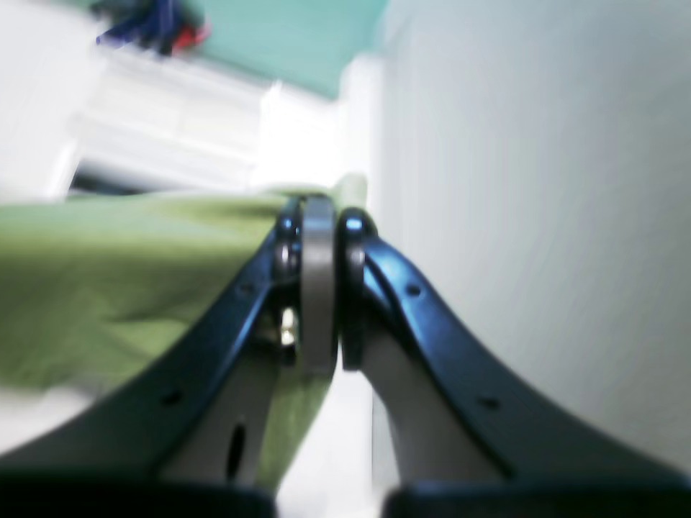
- Straight-line distance, pixel x=207, y=357 to pixel x=429, y=445 in centimeters? Round it. Say it as you would aloud.
- four centimetres
- If I'm looking through this camera, how far away is pixel x=538, y=416 in centimeters? Round it. Say it as you would aloud.
- six centimetres
- I want to know how far pixel x=486, y=440 is from the camera. [centimeters] Round it. Say it as you would aloud.
- five centimetres
- Pixel x=515, y=394 is less than 2.8 centimetres from camera, true?
- no
- In this picture, how far from the camera is pixel x=182, y=378 in centimeters? Round it. Say it as you would aloud.
- six centimetres
- Depth reading at pixel x=207, y=357 in centimeters? Round it. Say it as you would aloud.
- seven centimetres
- what's the real distance pixel x=396, y=365 to pixel x=538, y=416
[centimeters] Round it. Say it as you would aloud.
- three centimetres
- I'd like the distance from the camera to pixel x=429, y=445. [centimeters] Round it. Say it as you would aloud.
- seven centimetres
